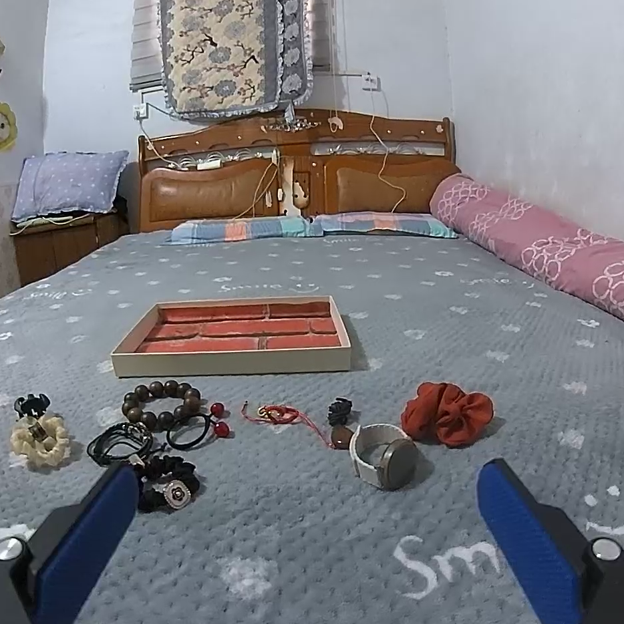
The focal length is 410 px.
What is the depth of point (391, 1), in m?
1.77
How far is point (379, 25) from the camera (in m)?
1.84
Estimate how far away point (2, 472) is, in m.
0.32
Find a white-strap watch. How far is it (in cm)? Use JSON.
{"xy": [391, 471], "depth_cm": 32.0}
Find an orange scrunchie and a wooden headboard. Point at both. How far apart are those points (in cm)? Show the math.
Orange scrunchie: at (443, 411), depth ≈ 37.2 cm
Wooden headboard: at (257, 160), depth ≈ 206.9 cm
Difference across the image ≈ 111.4 cm
Depth difference = 206.9 − 37.2 = 169.7 cm
Total distance = √(difference across the image² + depth difference²) = √(111.4² + 169.7²) = 203.0 cm
